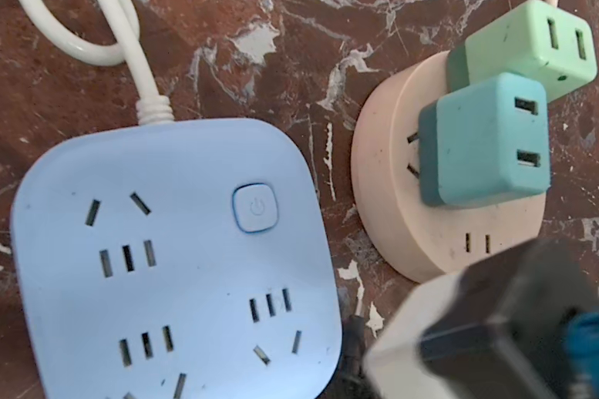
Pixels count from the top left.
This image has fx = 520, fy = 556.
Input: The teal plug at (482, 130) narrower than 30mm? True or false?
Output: false
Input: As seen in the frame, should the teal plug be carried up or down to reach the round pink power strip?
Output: down
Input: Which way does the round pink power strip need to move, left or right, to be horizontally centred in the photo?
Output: left
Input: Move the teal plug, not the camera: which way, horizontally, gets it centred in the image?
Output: left
